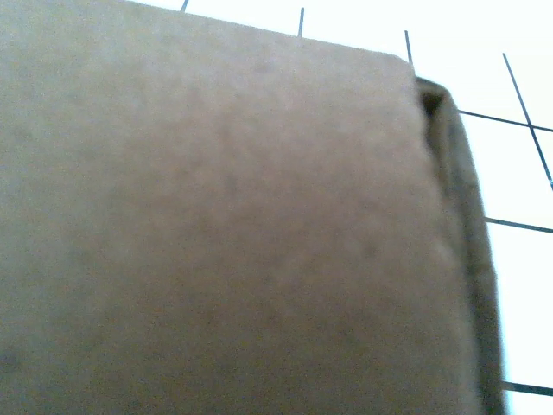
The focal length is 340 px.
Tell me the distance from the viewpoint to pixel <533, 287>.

approx. 8.1 in

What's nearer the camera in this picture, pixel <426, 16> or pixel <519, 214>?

pixel <519, 214>

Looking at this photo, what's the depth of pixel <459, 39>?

approx. 12.8 in

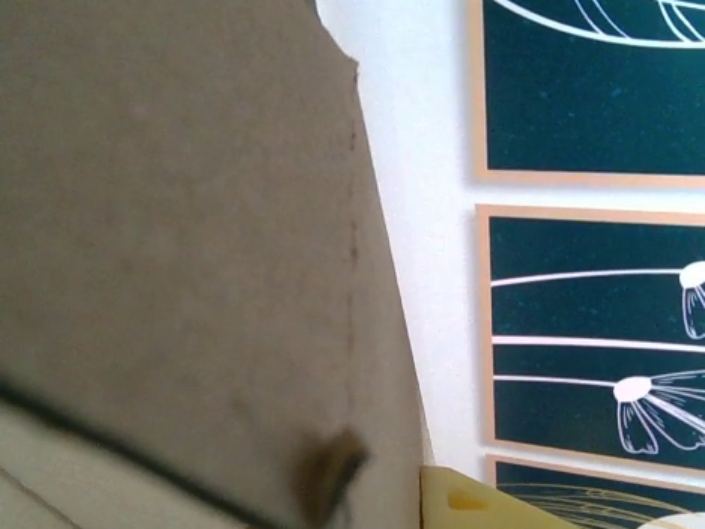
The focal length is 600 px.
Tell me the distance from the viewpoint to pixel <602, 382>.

approx. 22.0 in

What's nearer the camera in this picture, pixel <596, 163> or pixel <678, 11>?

pixel <678, 11>

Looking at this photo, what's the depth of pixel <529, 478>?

approx. 27.3 in

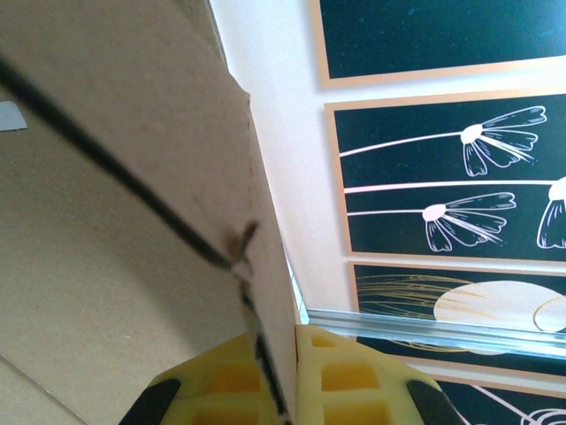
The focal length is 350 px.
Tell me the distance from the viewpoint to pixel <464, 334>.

approx. 30.6 in

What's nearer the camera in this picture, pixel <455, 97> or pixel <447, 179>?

pixel <455, 97>

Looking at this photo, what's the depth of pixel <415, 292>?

approx. 28.5 in

